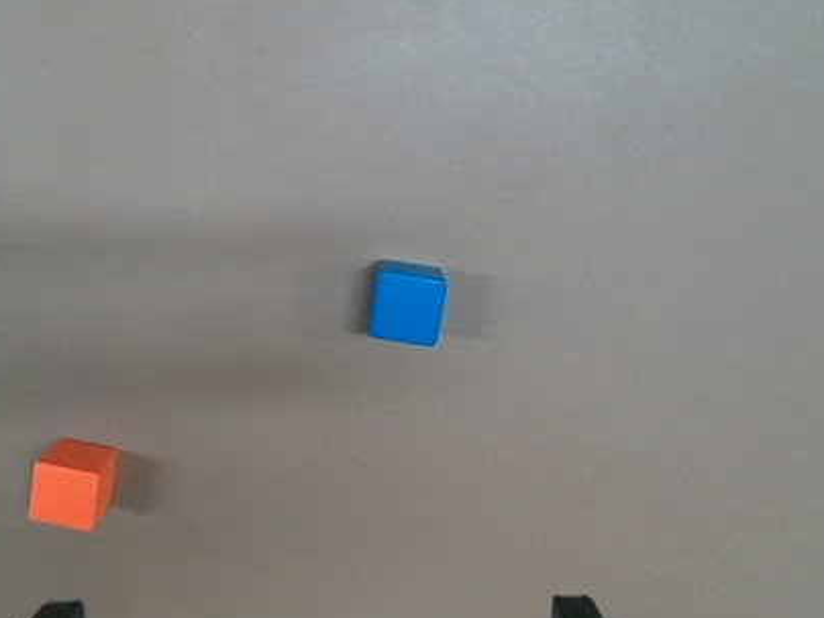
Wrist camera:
Q1. Distance and direction, both horizontal and vertical, from the gripper's aim to the blue block (millimetres)? A rough figure will do.
A1. 42 millimetres to the right; 34 millimetres up.

Q2. Along the direction of approach, how far does the blue block lie ahead of the tips (millimetres)? A rough figure will do.
A2. 403 millimetres.

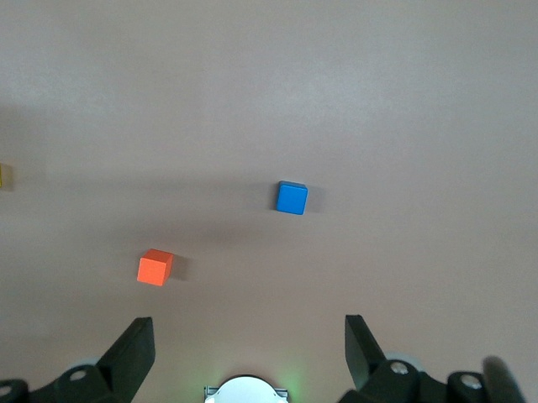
Q3. Distance and direction, both horizontal and vertical, from the gripper's aim to the blue block (millimetres)? A rough figure will do.
A3. 52 millimetres to the right; 27 millimetres up.

Q4. Along the direction of approach, how far does the blue block lie ahead of the tips (millimetres)? A rough figure will do.
A4. 426 millimetres.

